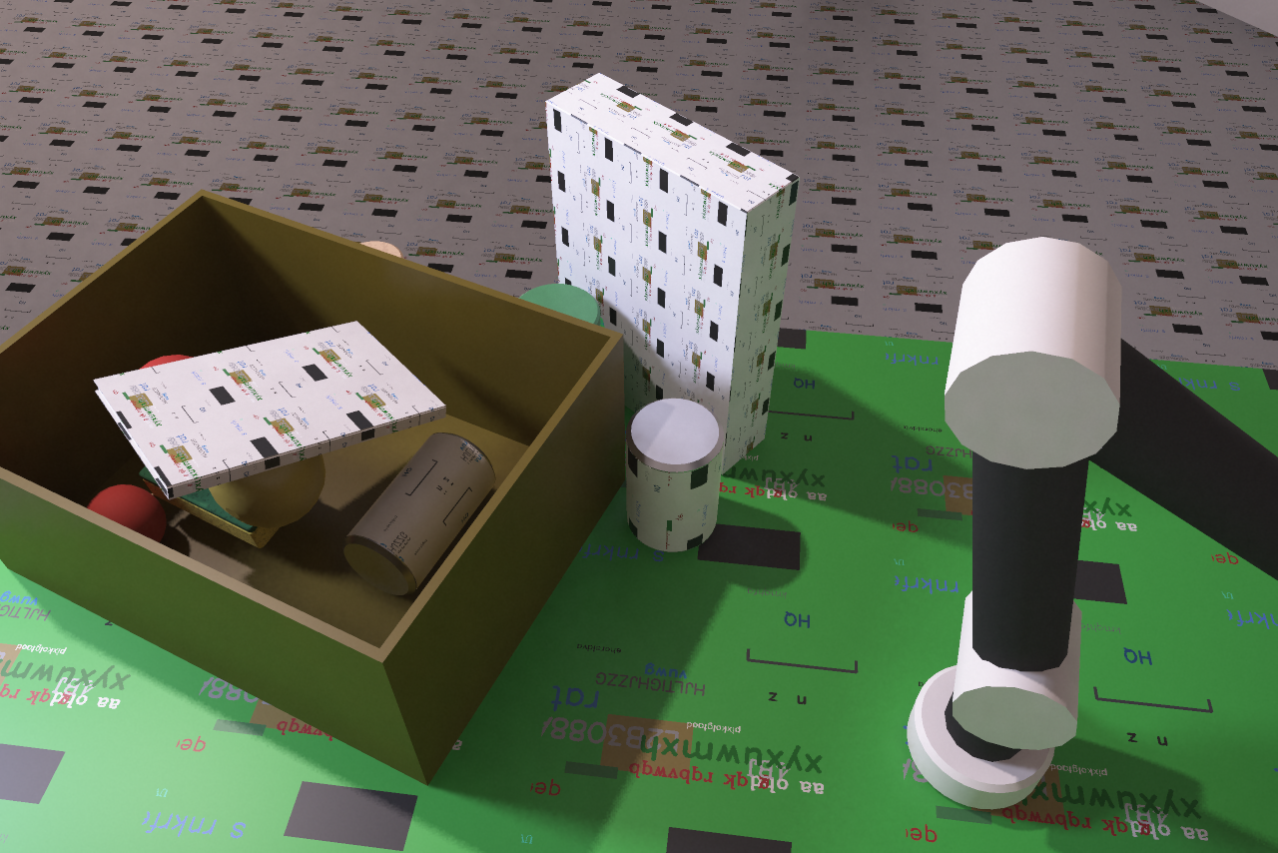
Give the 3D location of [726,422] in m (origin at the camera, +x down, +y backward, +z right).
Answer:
(-0.004, -0.852, 0.071)

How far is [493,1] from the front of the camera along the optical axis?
3324 millimetres

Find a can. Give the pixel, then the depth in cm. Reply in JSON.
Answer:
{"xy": [419, 513], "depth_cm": 79.5}

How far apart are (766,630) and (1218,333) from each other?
1.953 meters

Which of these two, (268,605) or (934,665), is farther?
(934,665)

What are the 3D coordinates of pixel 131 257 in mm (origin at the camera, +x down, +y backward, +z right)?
(-135, -839, -404)

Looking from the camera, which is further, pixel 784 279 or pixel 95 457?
pixel 95 457

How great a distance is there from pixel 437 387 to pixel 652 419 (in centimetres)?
22.6

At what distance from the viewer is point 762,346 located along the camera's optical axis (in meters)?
0.824

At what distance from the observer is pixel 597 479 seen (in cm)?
83.2

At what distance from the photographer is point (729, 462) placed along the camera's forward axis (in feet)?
2.953

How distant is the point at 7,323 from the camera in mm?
2340

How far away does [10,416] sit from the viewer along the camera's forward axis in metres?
0.786

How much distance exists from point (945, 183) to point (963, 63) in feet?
2.002

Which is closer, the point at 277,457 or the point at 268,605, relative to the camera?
the point at 268,605

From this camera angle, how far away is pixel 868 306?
2377 mm

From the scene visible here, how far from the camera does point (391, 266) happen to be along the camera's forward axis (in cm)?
83.2

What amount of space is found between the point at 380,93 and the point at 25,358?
2376 mm
